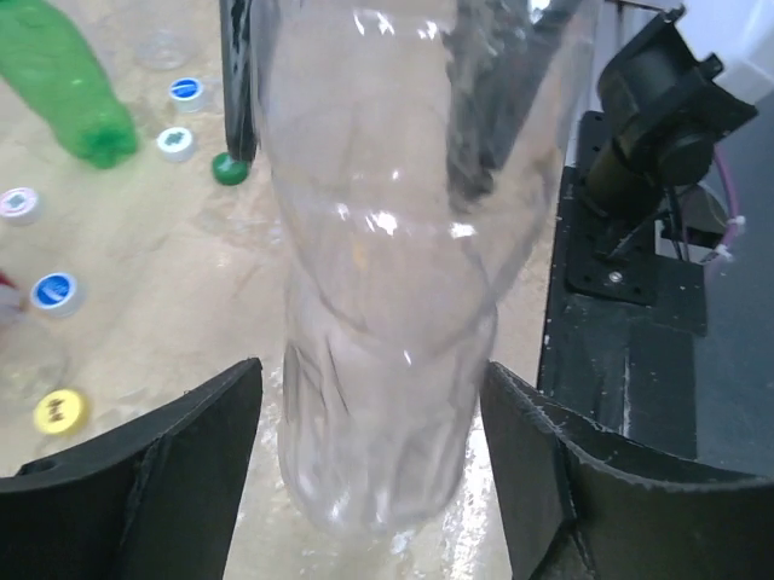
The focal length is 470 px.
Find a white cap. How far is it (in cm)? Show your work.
Position in the image: (175, 141)
Opposite edges: (157, 144), (195, 144)
Size in pixels = 195 - 157 = 38 px
Physical size ~ 3.2 cm
Depth = focal length * physical size / size in pixels = 470 * 3.2 / 38 = 39.6 cm
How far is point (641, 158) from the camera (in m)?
0.317
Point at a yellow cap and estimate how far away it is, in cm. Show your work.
Position in the image: (63, 410)
Opposite edges: (34, 412), (86, 412)
Size in pixels = 86 - 34 = 52 px
Physical size ~ 3.2 cm
Depth = focal length * physical size / size in pixels = 470 * 3.2 / 52 = 28.9 cm
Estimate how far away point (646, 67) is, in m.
0.296
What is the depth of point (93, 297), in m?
0.355
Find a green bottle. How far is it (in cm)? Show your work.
Position in the image: (50, 65)
Opposite edges: (30, 107), (92, 54)
Size in pixels = sqrt((92 - 30)**2 + (107 - 54)**2) = 82 px
Physical size ~ 6.0 cm
Depth = focal length * physical size / size in pixels = 470 * 6.0 / 82 = 34.4 cm
